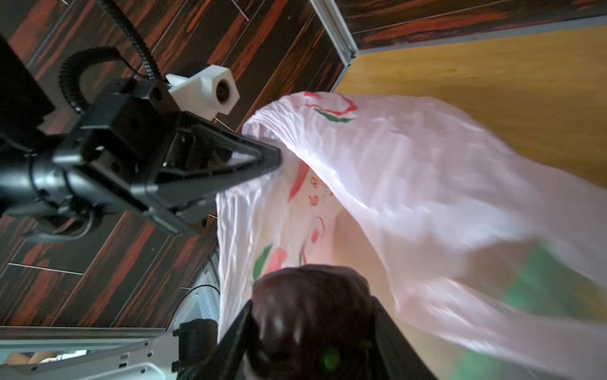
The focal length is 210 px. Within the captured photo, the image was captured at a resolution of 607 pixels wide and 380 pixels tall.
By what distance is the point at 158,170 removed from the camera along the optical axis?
0.127 meters

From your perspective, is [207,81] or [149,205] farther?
[207,81]

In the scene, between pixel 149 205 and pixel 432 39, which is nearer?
pixel 149 205

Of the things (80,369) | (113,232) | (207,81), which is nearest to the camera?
(207,81)

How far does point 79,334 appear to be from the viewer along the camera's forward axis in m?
0.515

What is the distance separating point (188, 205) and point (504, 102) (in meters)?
0.460

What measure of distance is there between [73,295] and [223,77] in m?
0.652

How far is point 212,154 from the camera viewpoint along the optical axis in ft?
0.556

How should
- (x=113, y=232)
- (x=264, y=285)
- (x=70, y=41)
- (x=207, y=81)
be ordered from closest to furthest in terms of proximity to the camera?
1. (x=264, y=285)
2. (x=207, y=81)
3. (x=70, y=41)
4. (x=113, y=232)

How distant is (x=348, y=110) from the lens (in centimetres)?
13.8

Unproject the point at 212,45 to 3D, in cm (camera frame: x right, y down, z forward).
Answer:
(-22.9, -31.0, 49.4)

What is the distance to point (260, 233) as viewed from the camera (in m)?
0.158

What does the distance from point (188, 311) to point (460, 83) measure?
0.858m

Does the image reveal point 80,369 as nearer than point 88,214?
No

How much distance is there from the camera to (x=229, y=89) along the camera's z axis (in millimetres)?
210

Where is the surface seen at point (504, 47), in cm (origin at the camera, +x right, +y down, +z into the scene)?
(34.4, -23.2, 37.6)

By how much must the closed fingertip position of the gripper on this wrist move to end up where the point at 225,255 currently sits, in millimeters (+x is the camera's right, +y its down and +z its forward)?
(-56, -8, 49)

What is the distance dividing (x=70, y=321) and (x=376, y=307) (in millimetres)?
785

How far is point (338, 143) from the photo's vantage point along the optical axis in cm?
12.2

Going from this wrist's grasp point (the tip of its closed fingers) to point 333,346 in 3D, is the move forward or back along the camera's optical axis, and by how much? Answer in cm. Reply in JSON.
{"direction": "back", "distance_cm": 3.0}

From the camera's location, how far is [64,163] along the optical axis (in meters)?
0.104

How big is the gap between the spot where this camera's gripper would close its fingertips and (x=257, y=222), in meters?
0.076

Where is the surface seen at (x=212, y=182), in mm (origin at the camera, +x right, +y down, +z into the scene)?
(-62, -3, 135)

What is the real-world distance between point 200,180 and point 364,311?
114 mm

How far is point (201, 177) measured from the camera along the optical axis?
133 mm

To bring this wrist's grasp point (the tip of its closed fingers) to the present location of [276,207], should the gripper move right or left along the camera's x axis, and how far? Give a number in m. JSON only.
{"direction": "left", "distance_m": 0.025}

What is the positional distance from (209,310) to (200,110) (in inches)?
21.79
